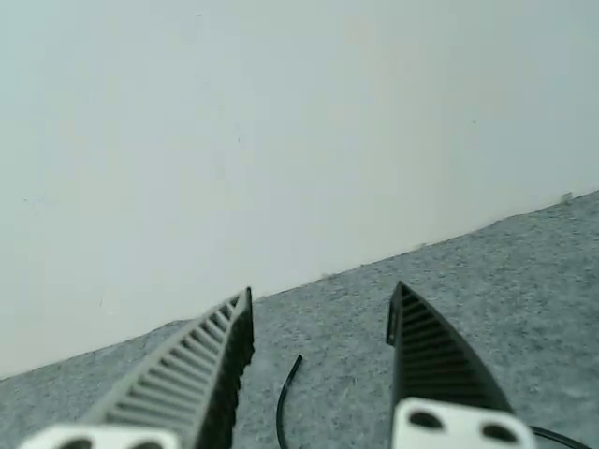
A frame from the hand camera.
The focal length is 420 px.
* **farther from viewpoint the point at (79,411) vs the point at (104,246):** the point at (104,246)
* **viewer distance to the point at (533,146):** 19.5 in
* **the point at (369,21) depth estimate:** 16.9 in
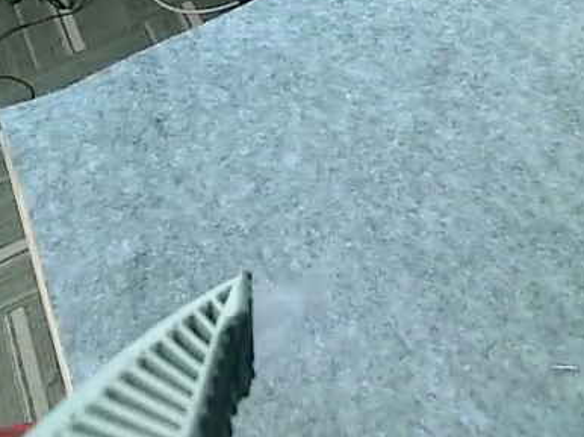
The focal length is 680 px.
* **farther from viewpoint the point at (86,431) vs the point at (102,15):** the point at (102,15)
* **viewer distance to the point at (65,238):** 14.2 in
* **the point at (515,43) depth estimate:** 14.0 in
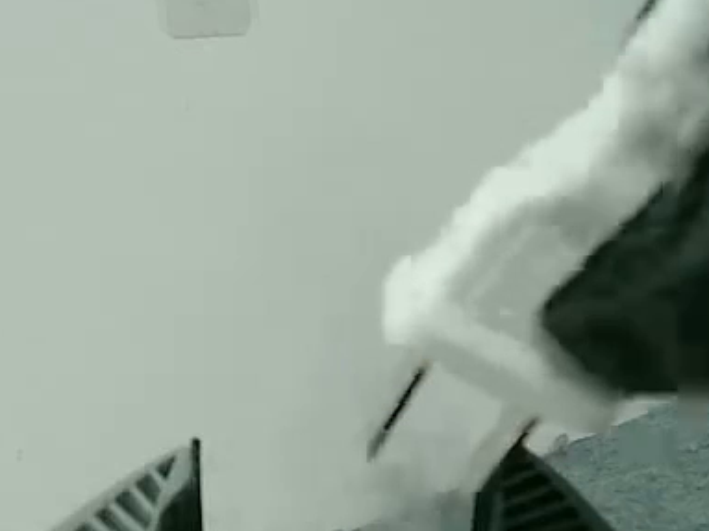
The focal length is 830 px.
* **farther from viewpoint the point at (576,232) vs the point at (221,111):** the point at (221,111)
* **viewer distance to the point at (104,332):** 19.0 in
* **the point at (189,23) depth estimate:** 19.5 in
